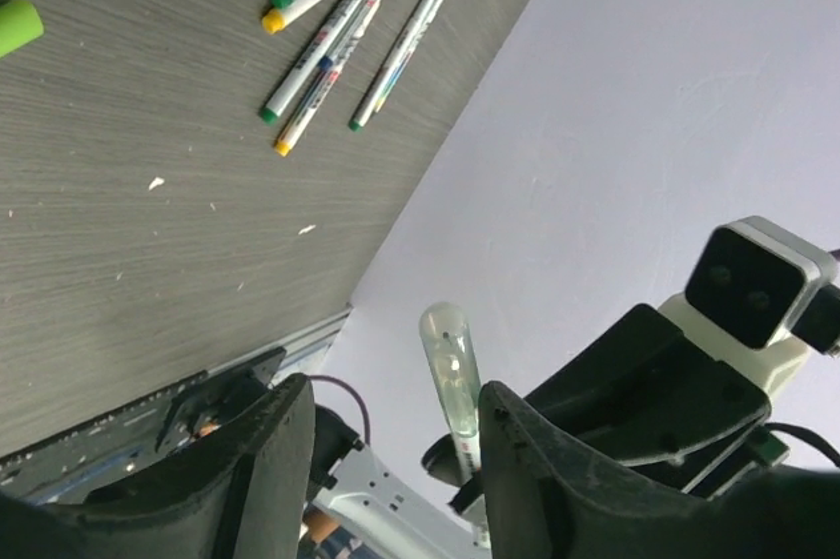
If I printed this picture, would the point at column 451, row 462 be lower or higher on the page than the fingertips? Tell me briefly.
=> In the picture, the point at column 451, row 462 appears lower than the fingertips.
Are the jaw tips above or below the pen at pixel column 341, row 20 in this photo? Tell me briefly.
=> In the photo, the jaw tips are below the pen at pixel column 341, row 20.
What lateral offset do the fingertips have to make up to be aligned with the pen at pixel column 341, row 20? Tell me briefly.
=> That's 3.5 cm to the left.
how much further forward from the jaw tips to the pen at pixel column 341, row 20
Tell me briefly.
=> 28.8 cm in the pointing direction.
